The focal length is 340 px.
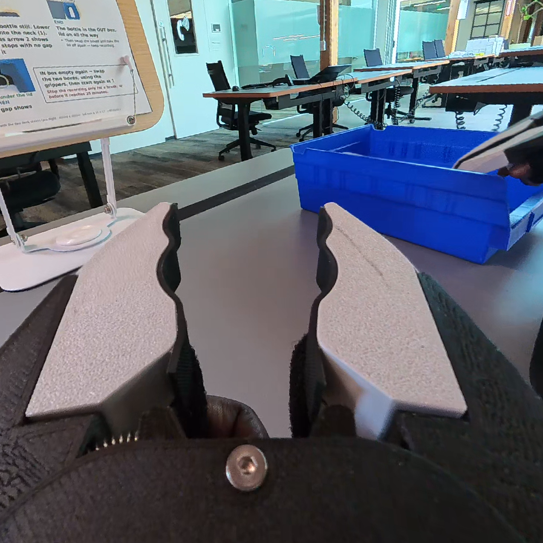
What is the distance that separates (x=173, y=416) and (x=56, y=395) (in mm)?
22

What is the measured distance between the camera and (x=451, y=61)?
4.385 metres

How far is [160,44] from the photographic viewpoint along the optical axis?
4.379 metres

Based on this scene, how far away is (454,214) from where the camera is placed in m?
0.378

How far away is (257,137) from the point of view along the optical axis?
4.651 metres

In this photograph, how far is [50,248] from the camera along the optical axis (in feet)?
1.498

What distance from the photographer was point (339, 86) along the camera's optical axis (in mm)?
2883

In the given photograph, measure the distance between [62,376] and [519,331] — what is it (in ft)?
1.094

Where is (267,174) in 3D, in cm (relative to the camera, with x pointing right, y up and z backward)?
(-1.3, 21.6, -72.9)

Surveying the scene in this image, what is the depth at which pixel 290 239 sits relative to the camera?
460mm

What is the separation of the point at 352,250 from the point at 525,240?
1.407 feet

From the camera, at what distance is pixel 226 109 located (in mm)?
3492

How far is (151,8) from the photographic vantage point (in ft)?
13.556

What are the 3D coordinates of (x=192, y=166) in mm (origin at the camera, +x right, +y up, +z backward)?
(-879, 1177, -3588)

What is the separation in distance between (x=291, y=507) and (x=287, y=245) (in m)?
0.403

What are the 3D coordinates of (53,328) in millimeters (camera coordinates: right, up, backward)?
(-48, -12, -75)
